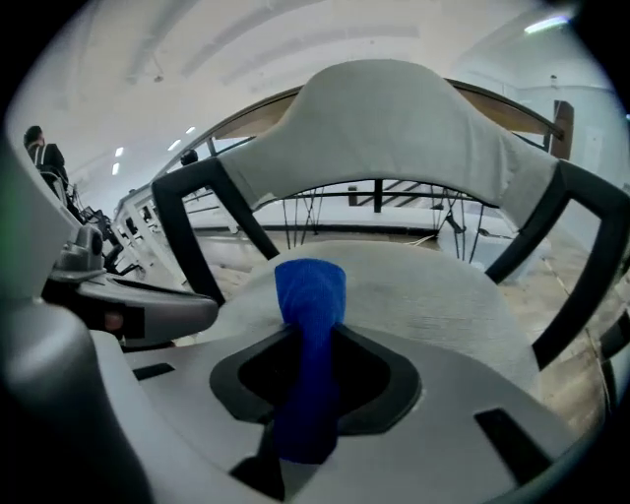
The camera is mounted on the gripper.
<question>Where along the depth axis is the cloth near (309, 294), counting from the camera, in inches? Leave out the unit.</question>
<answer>4.4</answer>
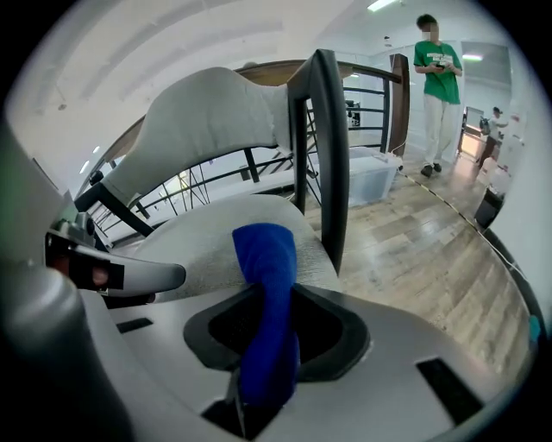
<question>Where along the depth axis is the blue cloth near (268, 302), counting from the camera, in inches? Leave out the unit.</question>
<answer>3.6</answer>
